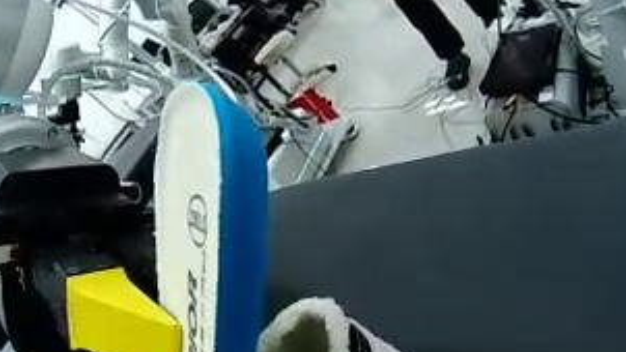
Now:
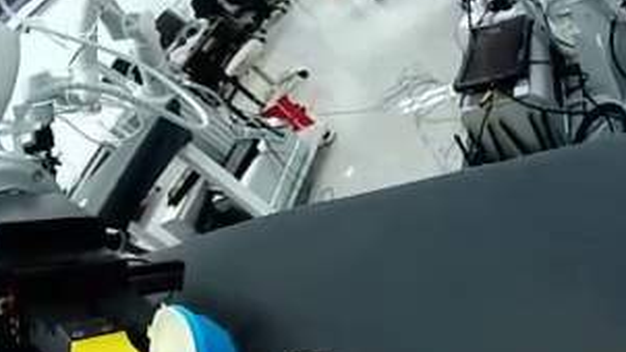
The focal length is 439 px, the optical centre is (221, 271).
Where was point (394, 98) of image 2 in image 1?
[420, 98]
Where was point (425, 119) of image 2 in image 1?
[450, 120]
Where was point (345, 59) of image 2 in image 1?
[374, 56]
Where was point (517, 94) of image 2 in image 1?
[541, 100]
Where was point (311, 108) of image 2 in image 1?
[338, 102]
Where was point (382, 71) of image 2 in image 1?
[410, 71]
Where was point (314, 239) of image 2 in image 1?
[332, 207]
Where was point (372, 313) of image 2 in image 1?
[383, 274]
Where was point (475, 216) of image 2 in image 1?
[488, 186]
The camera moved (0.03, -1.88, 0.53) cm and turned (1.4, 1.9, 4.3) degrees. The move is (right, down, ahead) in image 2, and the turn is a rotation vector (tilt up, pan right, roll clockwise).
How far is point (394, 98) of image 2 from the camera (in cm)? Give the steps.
Same point in image 1: (420, 98)
Lens distortion: too large to triangulate
Depth by eye ≈ 177.5 cm
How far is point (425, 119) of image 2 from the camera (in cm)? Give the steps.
Same point in image 1: (450, 120)
Lens distortion: too large to triangulate
Depth by eye ≈ 151.0 cm
